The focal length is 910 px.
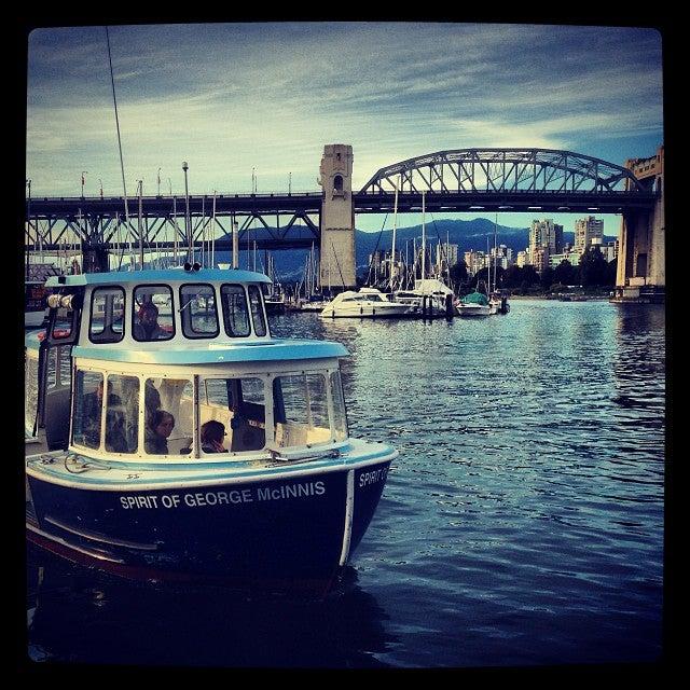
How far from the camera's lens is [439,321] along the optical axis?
3137 inches

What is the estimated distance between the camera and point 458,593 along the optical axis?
11.8 meters

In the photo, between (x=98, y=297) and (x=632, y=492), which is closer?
(x=98, y=297)

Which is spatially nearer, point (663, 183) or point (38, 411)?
point (663, 183)

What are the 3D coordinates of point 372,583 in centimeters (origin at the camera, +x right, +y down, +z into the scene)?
(37, 318, 1212)

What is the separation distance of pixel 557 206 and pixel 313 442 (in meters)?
72.4

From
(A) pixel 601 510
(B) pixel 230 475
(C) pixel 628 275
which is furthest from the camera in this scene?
(C) pixel 628 275

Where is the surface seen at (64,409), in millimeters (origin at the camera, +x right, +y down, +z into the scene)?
(-3912, 894, 12680)

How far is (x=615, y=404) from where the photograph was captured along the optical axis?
29672 millimetres

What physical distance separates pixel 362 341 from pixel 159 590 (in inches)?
1796

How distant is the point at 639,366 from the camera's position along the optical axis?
133ft

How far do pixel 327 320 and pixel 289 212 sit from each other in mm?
9731

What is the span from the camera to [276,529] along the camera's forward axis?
1043cm

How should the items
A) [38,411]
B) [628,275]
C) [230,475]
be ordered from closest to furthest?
[230,475] < [38,411] < [628,275]

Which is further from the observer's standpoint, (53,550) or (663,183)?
(53,550)

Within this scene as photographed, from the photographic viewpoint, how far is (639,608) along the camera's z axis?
11.1 m

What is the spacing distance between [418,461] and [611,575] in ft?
26.9

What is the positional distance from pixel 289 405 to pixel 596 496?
817 centimetres

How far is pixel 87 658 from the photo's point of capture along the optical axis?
9812mm

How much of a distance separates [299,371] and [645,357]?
36482 millimetres

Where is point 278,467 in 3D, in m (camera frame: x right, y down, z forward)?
(-0.75, 1.38, 10.24)

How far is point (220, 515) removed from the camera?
33.8ft

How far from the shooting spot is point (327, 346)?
11.1m
